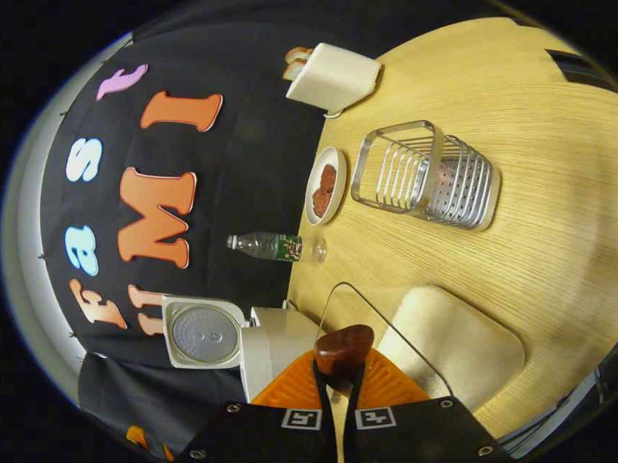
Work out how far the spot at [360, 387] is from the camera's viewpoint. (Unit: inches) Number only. 3.1
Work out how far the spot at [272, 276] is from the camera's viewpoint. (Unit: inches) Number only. 33.9
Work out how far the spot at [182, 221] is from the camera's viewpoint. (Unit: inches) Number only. 28.3
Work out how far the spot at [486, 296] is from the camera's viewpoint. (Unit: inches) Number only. 5.4
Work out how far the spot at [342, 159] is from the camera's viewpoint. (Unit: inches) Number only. 17.3
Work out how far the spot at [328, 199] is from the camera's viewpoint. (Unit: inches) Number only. 19.2
